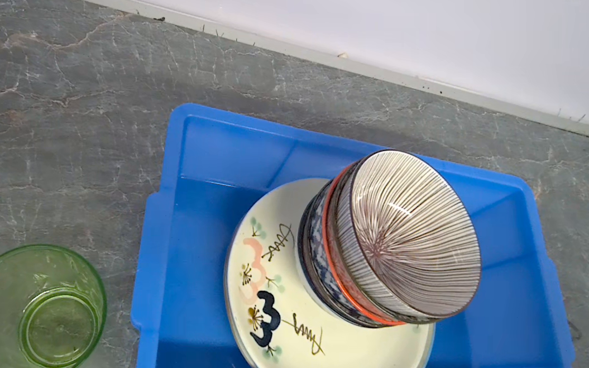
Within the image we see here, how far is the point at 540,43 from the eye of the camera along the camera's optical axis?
580mm

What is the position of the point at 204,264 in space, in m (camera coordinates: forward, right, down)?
(0.347, -0.087, 0.073)

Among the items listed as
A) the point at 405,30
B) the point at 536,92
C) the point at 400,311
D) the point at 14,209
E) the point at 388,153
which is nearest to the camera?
the point at 400,311

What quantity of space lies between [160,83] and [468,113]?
0.43 metres

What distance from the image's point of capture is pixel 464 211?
0.30 m

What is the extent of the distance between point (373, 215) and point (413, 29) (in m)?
0.33

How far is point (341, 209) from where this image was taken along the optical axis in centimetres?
25.1

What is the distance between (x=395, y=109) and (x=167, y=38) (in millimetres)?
304

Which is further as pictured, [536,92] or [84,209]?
[536,92]

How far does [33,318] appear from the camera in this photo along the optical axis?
278 mm

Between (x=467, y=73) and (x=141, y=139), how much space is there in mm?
478

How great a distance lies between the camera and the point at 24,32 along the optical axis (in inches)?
15.08

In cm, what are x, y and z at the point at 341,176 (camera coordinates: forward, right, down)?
(27.5, 3.2, -0.3)

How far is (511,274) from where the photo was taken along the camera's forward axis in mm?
402

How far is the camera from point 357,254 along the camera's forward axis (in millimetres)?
233

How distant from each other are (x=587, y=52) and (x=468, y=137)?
7.57 inches

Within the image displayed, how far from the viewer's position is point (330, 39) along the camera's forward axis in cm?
54.6

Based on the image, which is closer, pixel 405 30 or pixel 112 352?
pixel 112 352

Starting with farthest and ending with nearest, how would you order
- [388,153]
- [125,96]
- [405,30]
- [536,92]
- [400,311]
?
[536,92], [405,30], [125,96], [388,153], [400,311]

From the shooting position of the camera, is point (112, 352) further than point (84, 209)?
No

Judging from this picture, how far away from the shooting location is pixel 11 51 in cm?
36.8

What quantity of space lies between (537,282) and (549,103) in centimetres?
40.5

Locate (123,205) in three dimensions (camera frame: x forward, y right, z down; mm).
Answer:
(348, -167, 20)
